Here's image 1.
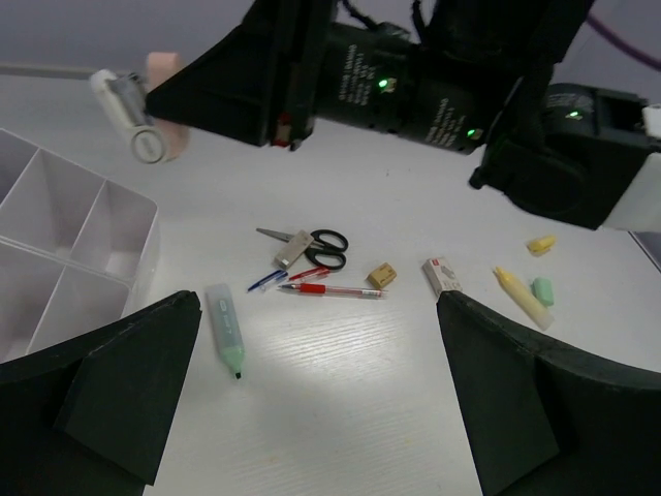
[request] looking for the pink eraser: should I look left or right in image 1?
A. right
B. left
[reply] B.
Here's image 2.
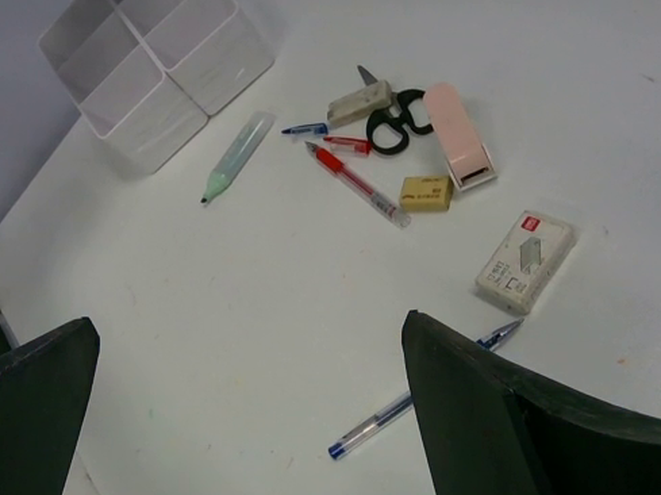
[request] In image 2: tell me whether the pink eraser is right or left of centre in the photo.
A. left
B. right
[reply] B.
